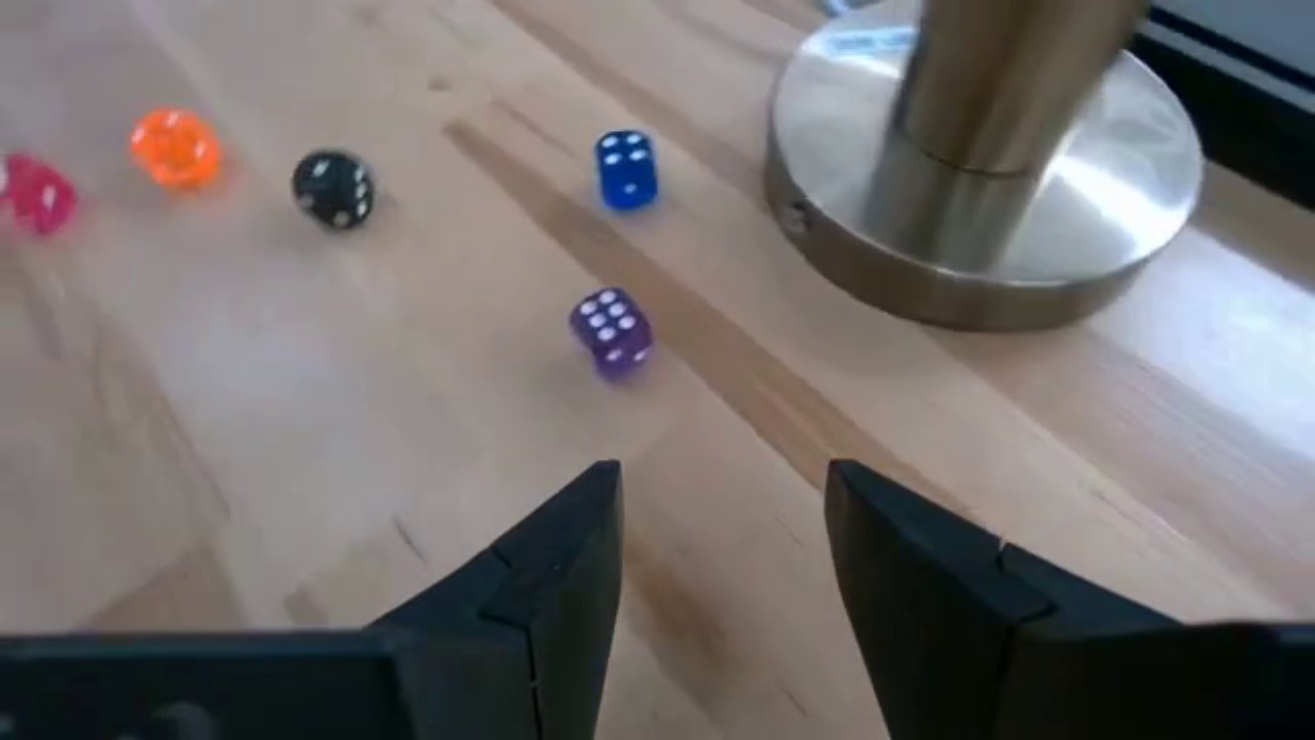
A grasp on the purple die at (609, 321) requires a jaw opening of about 0.5 inches.
The range from the camera to the black die at (331, 177) is 6.4 inches.
Of the orange die at (175, 144) and the purple die at (609, 321), the shallower in depth is the purple die.
